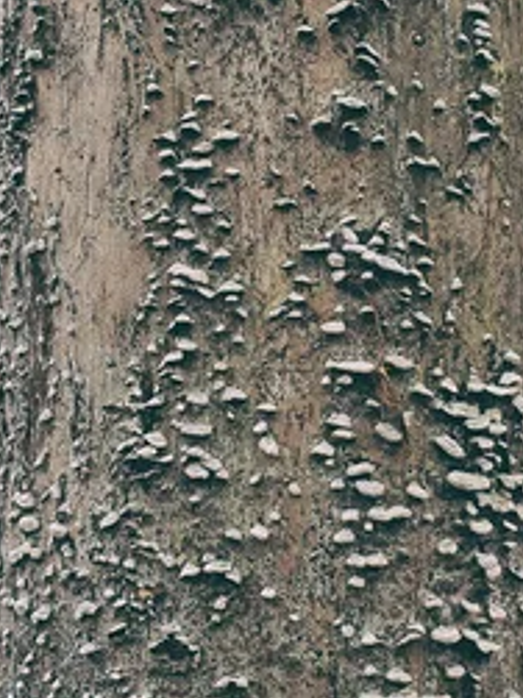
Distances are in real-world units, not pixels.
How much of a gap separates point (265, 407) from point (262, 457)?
44mm

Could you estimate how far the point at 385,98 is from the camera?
1.07 m

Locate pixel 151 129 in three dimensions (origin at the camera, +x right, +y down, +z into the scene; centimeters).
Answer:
(-10, -20, 110)

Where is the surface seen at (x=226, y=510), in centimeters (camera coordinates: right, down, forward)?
(-3, 14, 108)

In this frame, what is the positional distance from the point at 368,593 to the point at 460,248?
321 millimetres

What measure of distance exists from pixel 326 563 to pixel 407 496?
0.09m

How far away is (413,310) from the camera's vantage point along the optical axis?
108 centimetres

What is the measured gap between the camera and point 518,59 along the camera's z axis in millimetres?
1144

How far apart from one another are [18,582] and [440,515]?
427mm

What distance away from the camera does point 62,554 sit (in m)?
1.16

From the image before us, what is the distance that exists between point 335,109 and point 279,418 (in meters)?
0.28

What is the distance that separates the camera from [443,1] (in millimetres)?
1093

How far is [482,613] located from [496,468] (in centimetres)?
13

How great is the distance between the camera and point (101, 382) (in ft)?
3.72

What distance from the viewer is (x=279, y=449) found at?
107 centimetres

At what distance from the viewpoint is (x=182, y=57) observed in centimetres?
109

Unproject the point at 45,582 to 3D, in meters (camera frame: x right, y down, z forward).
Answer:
(-0.20, 0.22, 1.18)

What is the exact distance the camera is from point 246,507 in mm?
1075
